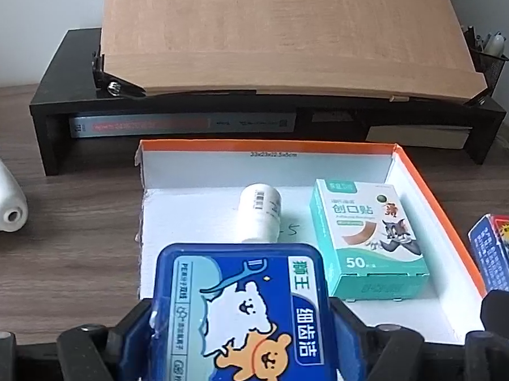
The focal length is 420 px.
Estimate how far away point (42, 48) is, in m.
0.473
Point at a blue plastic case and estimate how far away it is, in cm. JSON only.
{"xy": [244, 352], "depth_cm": 11.6}
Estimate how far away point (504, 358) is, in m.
0.079
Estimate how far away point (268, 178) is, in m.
0.362
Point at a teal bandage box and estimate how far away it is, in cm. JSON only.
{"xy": [370, 250], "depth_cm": 28.2}
